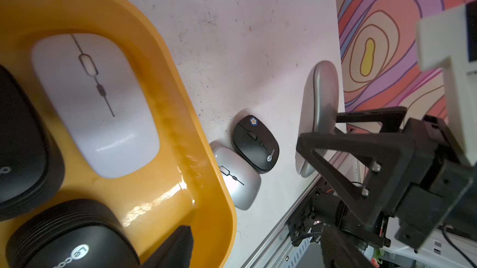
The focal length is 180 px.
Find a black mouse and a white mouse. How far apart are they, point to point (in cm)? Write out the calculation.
Black mouse: at (255, 143), depth ≈ 26.2 cm
White mouse: at (83, 69), depth ≈ 13.4 cm
Offset across the image ≈ 13.9 cm
Depth offset = 26.2 − 13.4 = 12.8 cm
Total distance = √(offset across the image² + depth offset²) = √(13.9² + 12.8²) = 18.9 cm
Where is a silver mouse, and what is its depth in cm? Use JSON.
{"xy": [242, 179], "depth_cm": 25.0}
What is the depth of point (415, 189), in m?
0.122
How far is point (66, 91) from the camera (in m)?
0.129
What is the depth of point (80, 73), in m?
0.133
